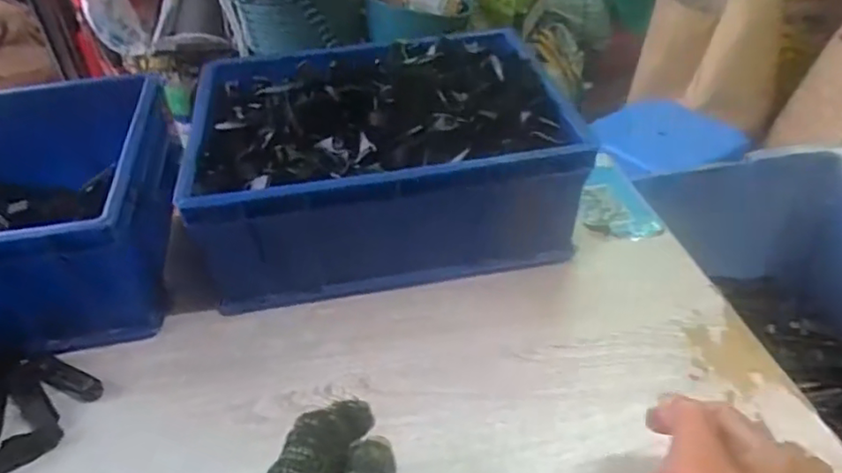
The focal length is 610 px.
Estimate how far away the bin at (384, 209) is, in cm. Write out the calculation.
Edge pixels: (174, 202), (591, 135)
True size ≈ 41.6 cm
Size in the image = √((591 - 174)² + (202 - 135)²) = 422 px
Depth = focal length · true size / size in the image = 610 · 41.6 / 422 = 60.1 cm
